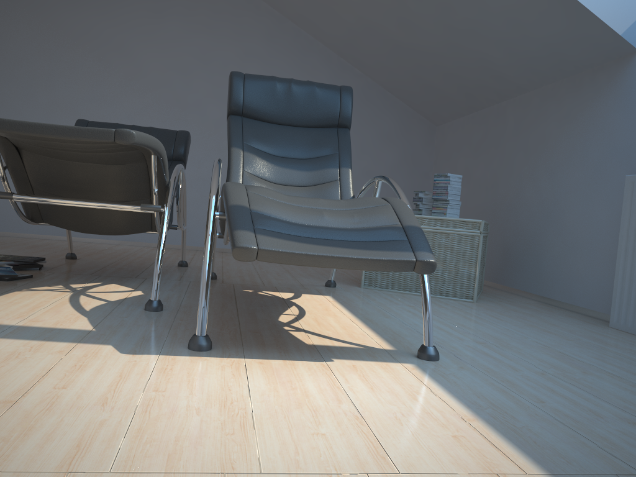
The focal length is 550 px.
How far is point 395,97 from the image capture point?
576 centimetres

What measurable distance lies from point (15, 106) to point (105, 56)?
954 millimetres

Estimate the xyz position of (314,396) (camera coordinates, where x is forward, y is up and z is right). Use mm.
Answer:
(1374, -394, -9)

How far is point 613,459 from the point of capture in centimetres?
114

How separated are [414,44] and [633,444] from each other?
150 inches

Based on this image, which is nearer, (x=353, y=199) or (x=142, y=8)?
(x=353, y=199)

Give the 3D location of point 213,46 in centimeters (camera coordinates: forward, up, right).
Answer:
(542, 189, -102)

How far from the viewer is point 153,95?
535cm

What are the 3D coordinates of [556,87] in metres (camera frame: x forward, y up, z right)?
(3.75, 1.03, 1.63)

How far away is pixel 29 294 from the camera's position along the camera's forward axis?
2.39 metres

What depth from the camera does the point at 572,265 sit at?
3437mm

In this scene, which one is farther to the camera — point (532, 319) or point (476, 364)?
point (532, 319)

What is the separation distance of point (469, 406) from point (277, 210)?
87 cm

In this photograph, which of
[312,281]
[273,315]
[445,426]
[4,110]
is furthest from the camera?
[4,110]

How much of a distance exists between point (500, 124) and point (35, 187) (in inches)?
136

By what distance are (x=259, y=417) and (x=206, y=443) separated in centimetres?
18

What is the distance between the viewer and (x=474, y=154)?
4.91 meters

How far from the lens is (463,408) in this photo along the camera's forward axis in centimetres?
138

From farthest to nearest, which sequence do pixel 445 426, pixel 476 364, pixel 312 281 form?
pixel 312 281
pixel 476 364
pixel 445 426

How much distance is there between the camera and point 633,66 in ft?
9.99

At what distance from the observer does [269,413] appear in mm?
1229

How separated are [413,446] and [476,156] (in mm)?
4100
